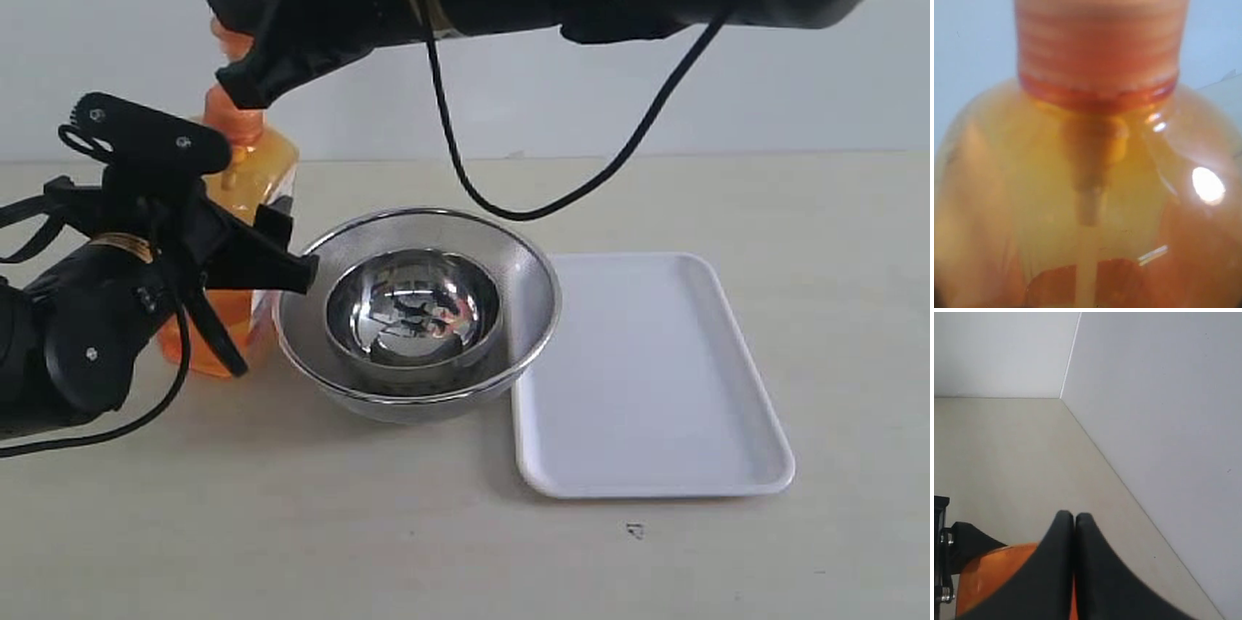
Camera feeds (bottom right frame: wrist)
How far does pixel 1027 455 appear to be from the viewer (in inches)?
23.45

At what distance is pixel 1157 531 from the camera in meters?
0.53

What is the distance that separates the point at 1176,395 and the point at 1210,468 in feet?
0.41

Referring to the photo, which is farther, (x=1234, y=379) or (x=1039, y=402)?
(x=1039, y=402)

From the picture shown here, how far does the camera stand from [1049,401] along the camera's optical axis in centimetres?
77.3

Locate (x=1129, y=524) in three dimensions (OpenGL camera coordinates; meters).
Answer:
(0.068, -0.095, -0.529)

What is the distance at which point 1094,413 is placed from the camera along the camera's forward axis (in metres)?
0.70

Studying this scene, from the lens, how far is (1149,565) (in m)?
0.48

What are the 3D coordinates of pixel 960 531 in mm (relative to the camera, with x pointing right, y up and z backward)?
(-102, -52, -252)

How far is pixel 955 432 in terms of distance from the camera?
592 millimetres

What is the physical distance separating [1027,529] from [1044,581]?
1.335ft

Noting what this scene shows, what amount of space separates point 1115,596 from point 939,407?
667 millimetres

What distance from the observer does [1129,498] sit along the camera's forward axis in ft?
1.89

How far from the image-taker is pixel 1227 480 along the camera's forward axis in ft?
1.46

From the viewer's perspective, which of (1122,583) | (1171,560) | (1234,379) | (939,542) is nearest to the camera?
(1122,583)

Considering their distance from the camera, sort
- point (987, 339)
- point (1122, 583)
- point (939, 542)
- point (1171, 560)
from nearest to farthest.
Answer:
1. point (1122, 583)
2. point (939, 542)
3. point (1171, 560)
4. point (987, 339)

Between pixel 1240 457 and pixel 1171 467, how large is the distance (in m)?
0.12

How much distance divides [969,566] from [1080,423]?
0.53m

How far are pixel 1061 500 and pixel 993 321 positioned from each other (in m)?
0.40

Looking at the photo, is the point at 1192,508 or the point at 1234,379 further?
the point at 1192,508

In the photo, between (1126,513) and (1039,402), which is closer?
(1126,513)

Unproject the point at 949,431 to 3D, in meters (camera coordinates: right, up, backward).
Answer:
(-0.261, 0.066, -0.590)

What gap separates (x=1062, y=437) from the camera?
67.1 centimetres
